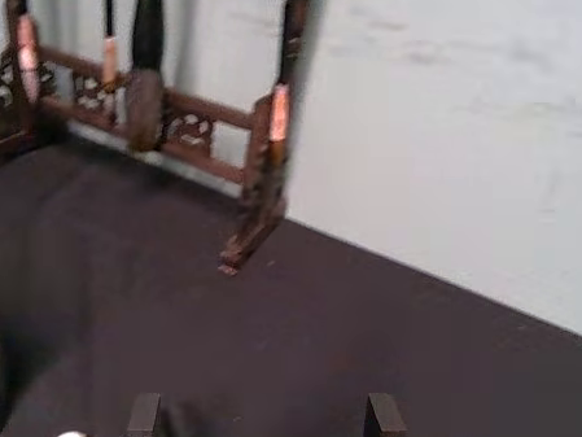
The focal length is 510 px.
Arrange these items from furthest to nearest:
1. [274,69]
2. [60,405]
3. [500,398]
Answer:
[274,69]
[500,398]
[60,405]

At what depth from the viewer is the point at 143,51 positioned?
1.162 ft

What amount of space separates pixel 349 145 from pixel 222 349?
0.191 meters

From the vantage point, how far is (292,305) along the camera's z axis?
0.371m

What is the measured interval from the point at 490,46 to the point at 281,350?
0.238 meters

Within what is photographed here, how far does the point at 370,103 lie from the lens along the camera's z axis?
39.3 cm

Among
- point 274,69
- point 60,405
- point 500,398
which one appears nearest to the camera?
point 60,405

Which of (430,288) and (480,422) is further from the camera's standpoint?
(430,288)

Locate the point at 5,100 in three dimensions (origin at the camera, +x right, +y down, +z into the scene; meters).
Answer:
(-0.256, -0.107, 0.441)

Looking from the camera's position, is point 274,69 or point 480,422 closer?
point 480,422

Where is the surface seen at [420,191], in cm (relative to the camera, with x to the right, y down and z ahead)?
(9.9, -2.0, 40.6)

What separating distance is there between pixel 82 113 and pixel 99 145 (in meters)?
0.088

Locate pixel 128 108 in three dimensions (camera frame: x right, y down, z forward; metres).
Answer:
(-0.121, -0.082, 0.375)

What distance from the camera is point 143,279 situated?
364mm

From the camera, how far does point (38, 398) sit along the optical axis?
0.874 feet

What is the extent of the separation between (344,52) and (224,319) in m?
0.211

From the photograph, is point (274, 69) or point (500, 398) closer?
point (500, 398)

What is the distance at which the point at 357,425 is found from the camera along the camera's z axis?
0.296 m

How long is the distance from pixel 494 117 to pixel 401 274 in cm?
13.9

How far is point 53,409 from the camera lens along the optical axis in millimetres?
263

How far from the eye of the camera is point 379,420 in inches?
6.17

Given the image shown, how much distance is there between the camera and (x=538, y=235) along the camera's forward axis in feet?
1.264

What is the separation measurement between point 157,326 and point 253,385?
0.076 meters
